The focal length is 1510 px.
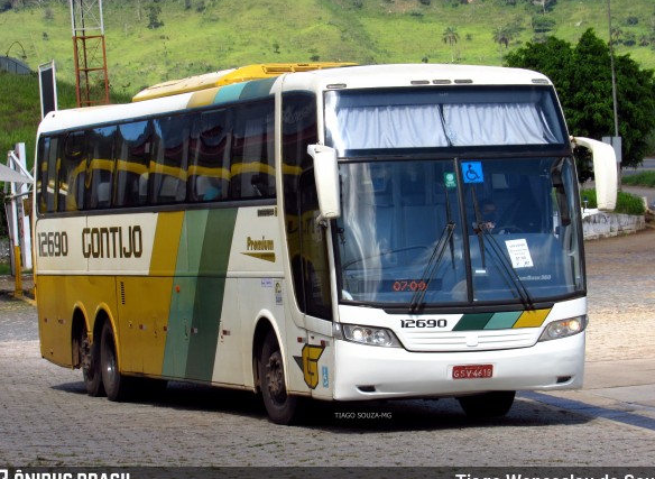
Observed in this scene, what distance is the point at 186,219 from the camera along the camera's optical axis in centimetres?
1574

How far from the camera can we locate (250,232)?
14334 millimetres

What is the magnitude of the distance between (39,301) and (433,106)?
9.21 meters

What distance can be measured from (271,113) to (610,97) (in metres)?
60.5

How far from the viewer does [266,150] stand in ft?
45.9

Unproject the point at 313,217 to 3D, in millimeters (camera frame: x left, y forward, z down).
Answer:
(121, 13047, -194)

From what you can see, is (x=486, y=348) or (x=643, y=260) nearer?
(x=486, y=348)

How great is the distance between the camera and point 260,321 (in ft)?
46.9

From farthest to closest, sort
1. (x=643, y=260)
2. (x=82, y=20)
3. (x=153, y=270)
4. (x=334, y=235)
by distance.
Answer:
1. (x=82, y=20)
2. (x=643, y=260)
3. (x=153, y=270)
4. (x=334, y=235)

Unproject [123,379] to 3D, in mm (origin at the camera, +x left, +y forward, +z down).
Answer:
(2436, 18086, 1678)

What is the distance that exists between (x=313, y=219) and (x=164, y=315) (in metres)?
4.00

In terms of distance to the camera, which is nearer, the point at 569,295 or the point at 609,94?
the point at 569,295

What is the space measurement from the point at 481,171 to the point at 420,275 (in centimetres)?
112

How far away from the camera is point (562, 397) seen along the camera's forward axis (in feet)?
54.1

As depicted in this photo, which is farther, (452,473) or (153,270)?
(153,270)

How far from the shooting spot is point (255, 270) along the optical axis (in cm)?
1430

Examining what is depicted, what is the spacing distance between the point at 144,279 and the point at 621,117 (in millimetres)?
59573

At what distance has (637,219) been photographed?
5272 cm

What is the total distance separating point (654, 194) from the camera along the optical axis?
3029 inches

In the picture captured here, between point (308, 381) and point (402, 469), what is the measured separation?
277 centimetres

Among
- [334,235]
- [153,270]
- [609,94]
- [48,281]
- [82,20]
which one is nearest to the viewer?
[334,235]

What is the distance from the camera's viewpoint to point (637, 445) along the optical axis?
11.8 meters

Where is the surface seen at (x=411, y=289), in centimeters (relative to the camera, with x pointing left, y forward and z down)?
(-70, 1269, 42)
